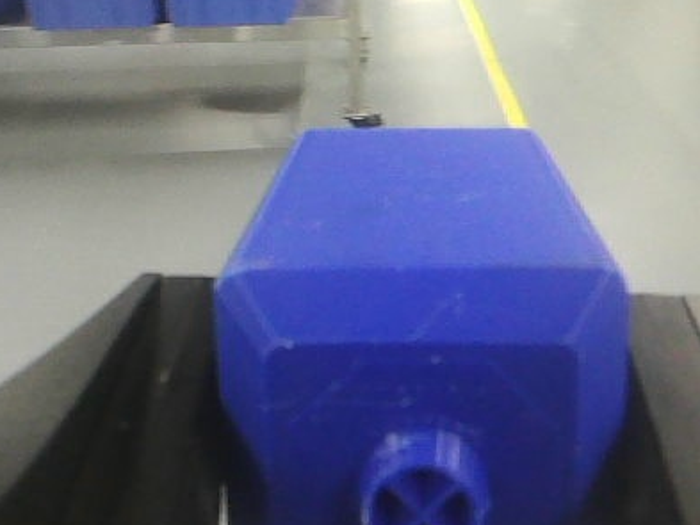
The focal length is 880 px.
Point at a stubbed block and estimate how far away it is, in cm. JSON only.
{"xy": [417, 214], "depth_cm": 10.7}
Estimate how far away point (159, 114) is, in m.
2.73
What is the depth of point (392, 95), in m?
2.88
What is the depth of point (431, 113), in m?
2.78
